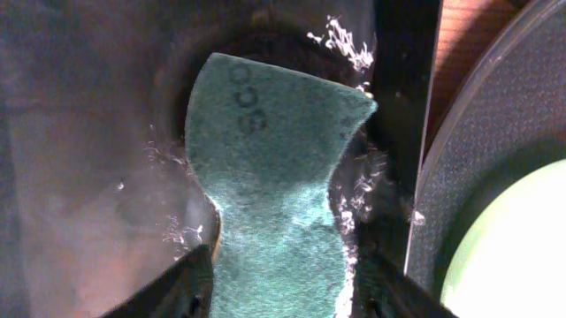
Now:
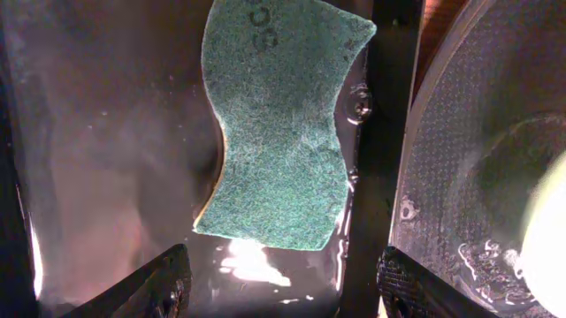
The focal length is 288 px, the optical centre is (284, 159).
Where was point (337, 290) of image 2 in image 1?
out of view
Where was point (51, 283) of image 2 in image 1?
out of view
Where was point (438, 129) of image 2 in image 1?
[445, 191]
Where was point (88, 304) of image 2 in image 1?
on the gripper
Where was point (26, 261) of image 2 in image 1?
out of view
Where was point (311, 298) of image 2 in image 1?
out of view
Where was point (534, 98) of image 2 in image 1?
[545, 155]
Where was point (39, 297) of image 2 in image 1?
out of view
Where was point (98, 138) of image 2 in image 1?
[74, 214]
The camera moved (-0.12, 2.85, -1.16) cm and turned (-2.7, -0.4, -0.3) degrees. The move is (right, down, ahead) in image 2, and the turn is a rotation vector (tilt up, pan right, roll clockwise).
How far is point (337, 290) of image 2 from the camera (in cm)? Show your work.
Match in image 1: out of view, so can't triangulate
Depth by eye ~ 18.7 cm
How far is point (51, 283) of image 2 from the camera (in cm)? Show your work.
Match in image 1: out of view, so can't triangulate
Depth by eye ~ 14.8 cm
